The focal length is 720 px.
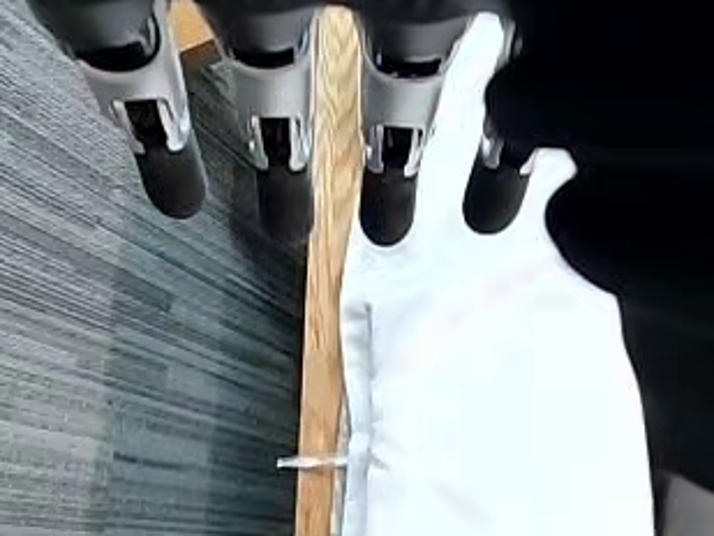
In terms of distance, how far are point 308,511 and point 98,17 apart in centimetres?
59.2

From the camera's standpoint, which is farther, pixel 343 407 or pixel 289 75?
pixel 343 407

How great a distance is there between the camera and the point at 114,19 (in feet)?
0.321

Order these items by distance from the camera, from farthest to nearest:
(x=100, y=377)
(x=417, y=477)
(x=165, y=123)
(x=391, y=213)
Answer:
(x=100, y=377) → (x=417, y=477) → (x=391, y=213) → (x=165, y=123)

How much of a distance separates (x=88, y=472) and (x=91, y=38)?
2.317 ft

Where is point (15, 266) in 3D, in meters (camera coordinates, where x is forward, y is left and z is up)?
(0.699, 0.313, -0.003)

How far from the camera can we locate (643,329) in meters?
0.074

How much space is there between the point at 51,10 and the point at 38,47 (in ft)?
2.471

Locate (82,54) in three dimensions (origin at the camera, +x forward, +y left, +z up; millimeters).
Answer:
(117, 40, 31)

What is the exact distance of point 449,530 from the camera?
569 millimetres

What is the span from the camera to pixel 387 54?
13.8 centimetres

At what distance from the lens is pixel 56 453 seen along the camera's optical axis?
0.701 metres

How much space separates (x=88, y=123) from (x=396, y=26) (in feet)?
2.453

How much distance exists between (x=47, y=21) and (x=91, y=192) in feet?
2.416

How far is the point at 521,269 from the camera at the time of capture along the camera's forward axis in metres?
0.624

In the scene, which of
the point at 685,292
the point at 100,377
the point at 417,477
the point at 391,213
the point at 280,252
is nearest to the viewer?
the point at 685,292

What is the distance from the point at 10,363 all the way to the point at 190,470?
25.7 cm

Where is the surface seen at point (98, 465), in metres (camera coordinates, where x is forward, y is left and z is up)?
(0.739, 0.266, -0.204)

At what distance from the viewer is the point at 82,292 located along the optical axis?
2.495 ft

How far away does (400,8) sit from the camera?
0.257ft

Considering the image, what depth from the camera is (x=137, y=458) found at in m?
0.783

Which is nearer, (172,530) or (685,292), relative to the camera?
(685,292)
